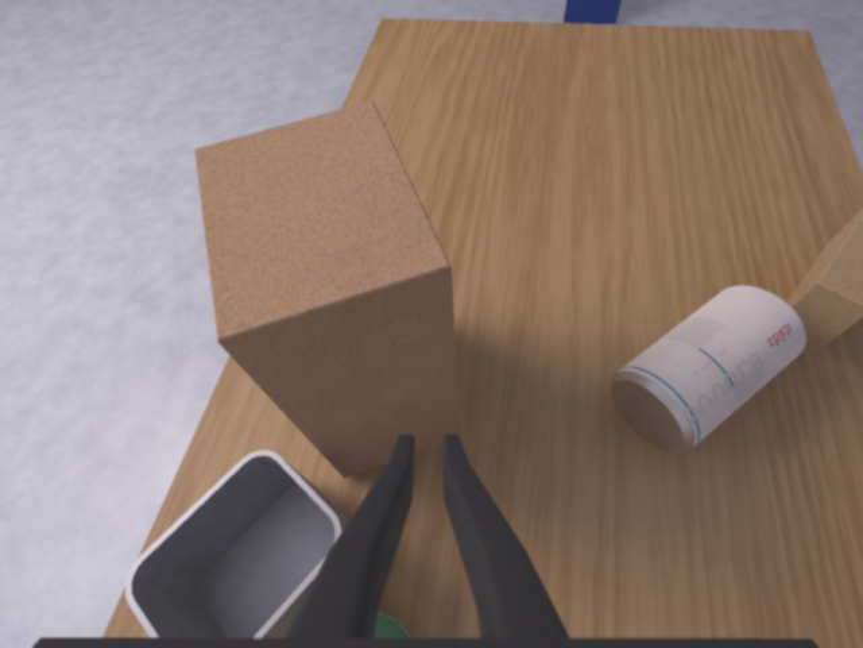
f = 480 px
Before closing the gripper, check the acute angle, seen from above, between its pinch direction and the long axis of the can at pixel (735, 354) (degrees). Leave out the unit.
36
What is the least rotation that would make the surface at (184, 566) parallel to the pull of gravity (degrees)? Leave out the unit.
0
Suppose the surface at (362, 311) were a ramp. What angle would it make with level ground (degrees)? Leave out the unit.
90
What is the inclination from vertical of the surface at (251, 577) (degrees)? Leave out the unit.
90
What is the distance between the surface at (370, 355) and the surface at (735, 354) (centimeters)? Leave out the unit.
24.1
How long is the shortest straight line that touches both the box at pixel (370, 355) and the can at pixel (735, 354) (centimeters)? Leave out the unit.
11.1
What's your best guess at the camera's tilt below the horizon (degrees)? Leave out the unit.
59
